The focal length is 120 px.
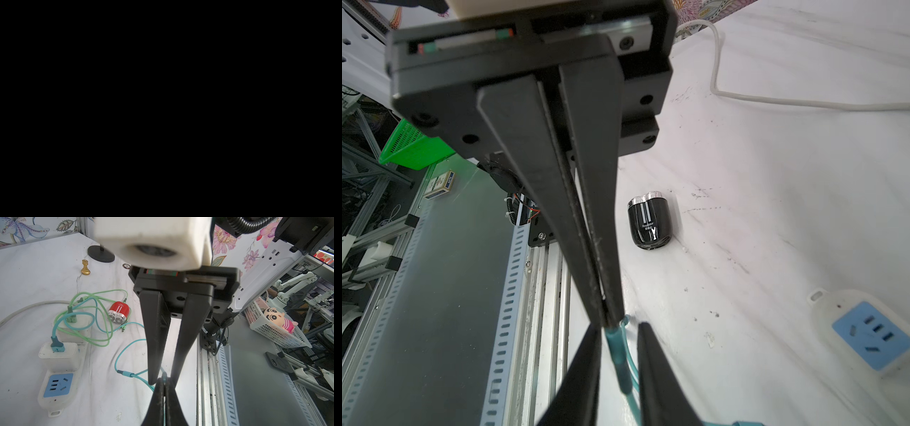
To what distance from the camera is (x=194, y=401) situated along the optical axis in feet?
1.019

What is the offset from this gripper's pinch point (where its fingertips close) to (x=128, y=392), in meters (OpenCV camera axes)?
(-0.084, 0.106, 0.169)

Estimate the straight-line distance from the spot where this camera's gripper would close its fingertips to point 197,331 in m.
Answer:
0.049

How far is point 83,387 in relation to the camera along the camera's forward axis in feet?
0.787

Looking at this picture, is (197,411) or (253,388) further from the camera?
(253,388)

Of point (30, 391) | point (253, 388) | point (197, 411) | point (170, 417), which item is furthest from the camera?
point (253, 388)

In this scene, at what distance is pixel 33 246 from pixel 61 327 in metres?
0.436

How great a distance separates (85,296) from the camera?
36.2 cm

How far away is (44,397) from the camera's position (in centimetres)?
19.1

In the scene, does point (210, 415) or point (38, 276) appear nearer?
point (210, 415)

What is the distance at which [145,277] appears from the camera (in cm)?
10.1

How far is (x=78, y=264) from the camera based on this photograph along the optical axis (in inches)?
17.86

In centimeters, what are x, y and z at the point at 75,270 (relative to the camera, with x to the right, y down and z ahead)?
(-32.7, -16.4, 42.8)

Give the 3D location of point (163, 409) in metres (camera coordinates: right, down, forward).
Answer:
(-0.001, 0.048, 0.067)

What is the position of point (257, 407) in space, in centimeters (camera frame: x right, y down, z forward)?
(29.5, 26.5, 37.5)

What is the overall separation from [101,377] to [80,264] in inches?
16.71

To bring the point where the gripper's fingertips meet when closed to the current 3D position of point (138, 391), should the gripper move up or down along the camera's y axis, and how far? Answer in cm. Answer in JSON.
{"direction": "down", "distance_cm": 10.8}

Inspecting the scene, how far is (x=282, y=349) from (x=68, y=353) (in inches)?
38.87

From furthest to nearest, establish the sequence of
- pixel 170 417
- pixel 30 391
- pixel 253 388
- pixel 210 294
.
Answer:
pixel 253 388, pixel 30 391, pixel 210 294, pixel 170 417

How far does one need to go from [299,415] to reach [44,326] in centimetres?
84.3

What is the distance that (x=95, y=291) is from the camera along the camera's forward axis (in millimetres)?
408

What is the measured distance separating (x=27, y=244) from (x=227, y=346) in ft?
2.756

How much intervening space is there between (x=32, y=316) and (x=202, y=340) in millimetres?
503

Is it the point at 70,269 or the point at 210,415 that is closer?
the point at 210,415

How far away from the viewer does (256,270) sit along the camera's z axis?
0.318m

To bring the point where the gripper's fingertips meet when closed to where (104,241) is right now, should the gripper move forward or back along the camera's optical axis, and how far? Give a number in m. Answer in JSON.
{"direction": "back", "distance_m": 0.059}

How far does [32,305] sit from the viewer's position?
11.54 inches
